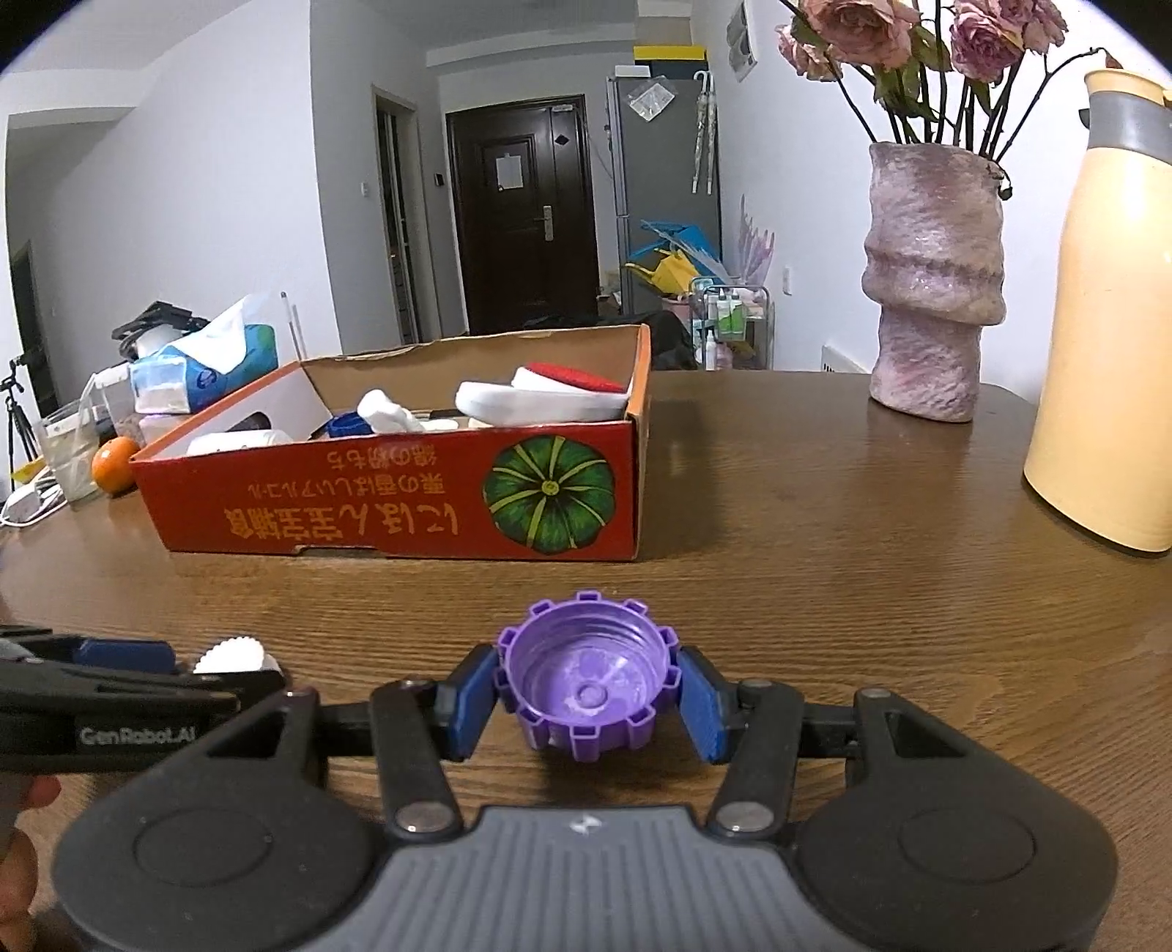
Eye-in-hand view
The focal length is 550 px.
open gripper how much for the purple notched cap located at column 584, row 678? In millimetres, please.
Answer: Probably around 44 mm.
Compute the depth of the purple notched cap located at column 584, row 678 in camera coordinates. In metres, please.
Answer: About 0.146 m.
